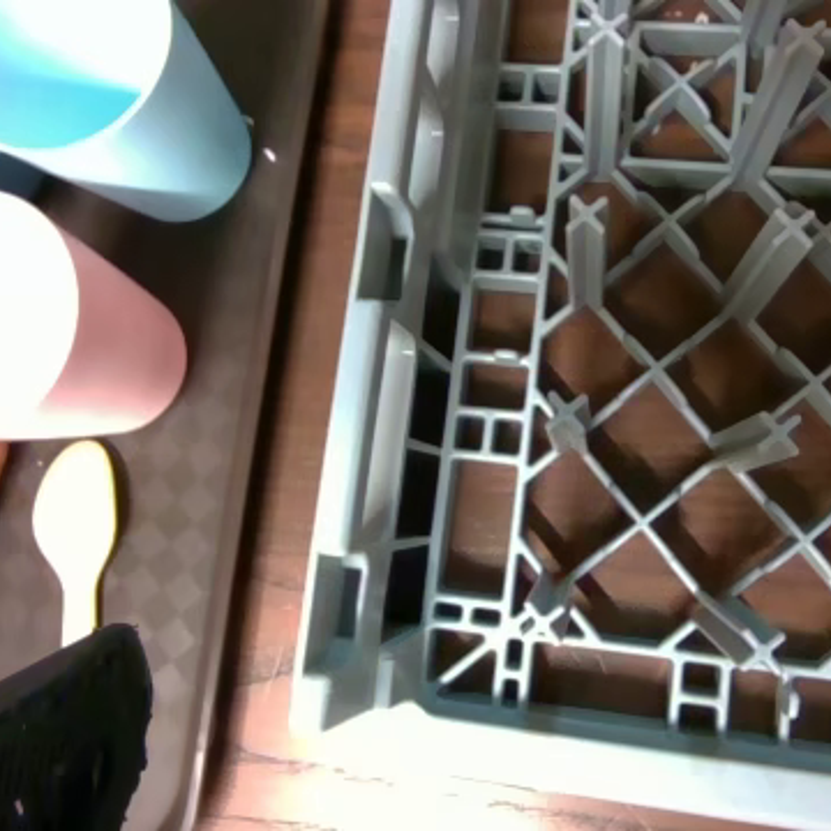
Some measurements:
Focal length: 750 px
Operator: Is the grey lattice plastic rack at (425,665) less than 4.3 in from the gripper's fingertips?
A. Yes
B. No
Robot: B. No
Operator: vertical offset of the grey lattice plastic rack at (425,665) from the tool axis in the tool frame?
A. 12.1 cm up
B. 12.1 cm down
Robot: B. 12.1 cm down
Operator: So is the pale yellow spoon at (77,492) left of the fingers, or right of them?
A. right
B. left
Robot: B. left
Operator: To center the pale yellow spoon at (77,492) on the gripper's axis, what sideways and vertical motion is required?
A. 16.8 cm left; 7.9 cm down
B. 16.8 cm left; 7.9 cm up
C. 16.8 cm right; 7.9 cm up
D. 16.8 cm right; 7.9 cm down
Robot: A. 16.8 cm left; 7.9 cm down
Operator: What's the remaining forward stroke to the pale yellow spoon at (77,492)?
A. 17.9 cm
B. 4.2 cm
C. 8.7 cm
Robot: A. 17.9 cm
